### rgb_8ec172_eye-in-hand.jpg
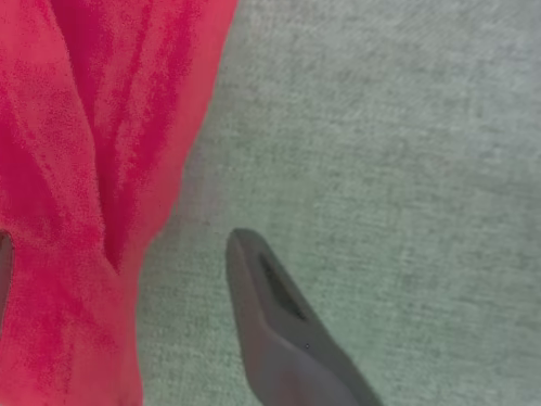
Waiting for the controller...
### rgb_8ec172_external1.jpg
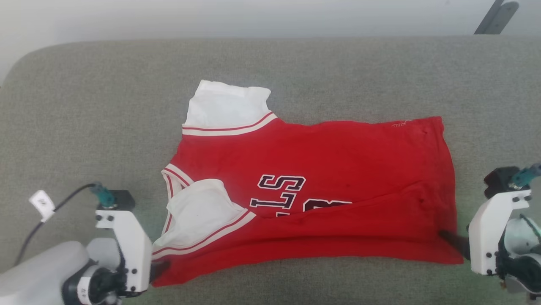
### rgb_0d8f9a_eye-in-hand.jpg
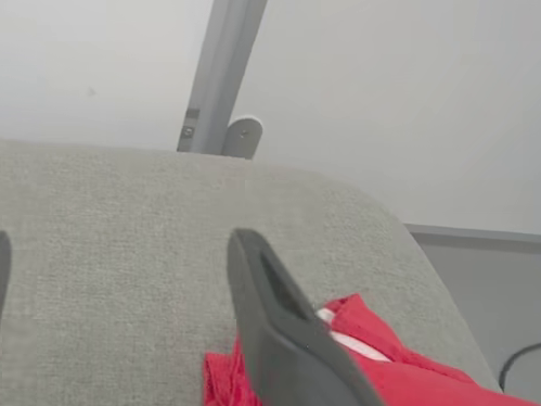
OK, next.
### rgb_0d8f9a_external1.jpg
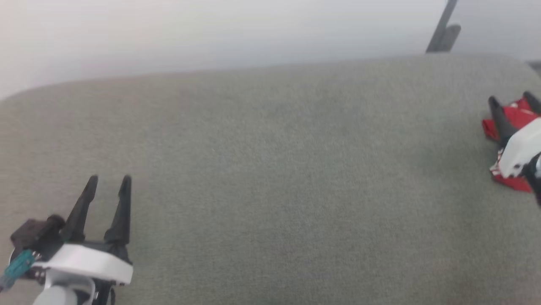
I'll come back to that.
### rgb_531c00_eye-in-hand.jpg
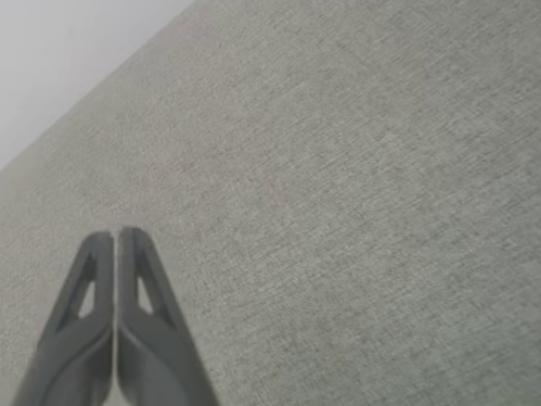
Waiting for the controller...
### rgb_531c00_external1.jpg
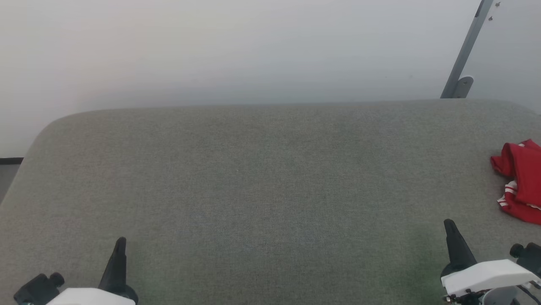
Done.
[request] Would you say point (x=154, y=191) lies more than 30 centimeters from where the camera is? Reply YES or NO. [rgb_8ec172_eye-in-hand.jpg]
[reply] NO.
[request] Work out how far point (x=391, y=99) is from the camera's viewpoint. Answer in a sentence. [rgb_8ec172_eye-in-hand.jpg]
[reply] The scene depth at point (x=391, y=99) is 11.5 centimeters.
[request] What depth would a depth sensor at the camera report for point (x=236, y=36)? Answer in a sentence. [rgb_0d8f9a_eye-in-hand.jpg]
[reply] Relative to the camera, point (x=236, y=36) sits at a depth of 59.9 centimeters.
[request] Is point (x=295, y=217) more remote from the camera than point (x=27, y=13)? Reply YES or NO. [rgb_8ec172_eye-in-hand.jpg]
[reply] YES.
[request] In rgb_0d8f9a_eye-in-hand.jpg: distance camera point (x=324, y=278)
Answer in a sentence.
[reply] Seen from the camera, point (x=324, y=278) lies at a depth of 38.5 centimeters.
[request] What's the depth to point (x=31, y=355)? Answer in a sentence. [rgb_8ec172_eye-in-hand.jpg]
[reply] The distance between the camera and point (x=31, y=355) comes out to 11.2 centimeters.
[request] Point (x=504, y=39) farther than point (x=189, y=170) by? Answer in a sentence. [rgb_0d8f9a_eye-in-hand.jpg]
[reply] Along the depth axis, point (x=504, y=39) lies beyond point (x=189, y=170) by 32.5 centimeters.
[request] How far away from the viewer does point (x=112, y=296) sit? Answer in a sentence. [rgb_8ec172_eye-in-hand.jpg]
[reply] Along the camera's viewing axis, point (x=112, y=296) is 11.0 centimeters out.
